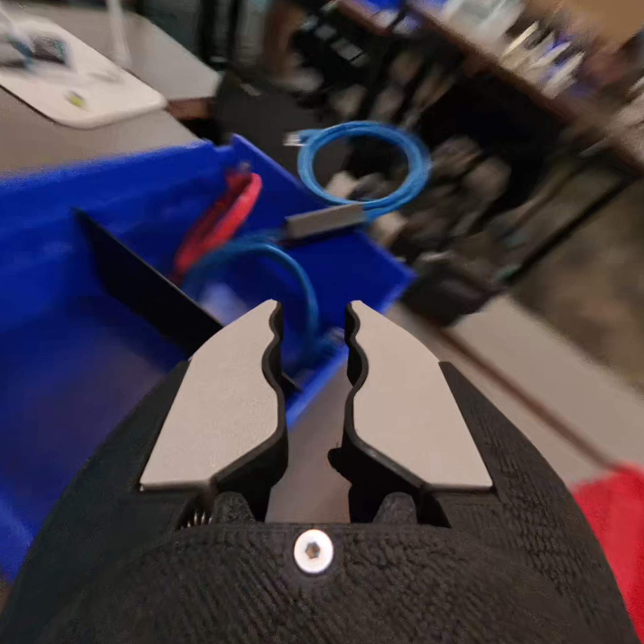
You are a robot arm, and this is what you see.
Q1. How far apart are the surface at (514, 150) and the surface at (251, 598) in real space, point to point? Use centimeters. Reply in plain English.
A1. My estimate is 167.3 cm.

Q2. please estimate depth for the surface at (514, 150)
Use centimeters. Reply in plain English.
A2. It's about 133.1 cm away.

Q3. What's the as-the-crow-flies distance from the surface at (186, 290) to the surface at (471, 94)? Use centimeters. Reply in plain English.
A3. Around 167.1 cm.

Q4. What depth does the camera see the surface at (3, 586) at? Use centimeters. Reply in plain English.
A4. The camera is 16.7 cm from the surface at (3, 586).

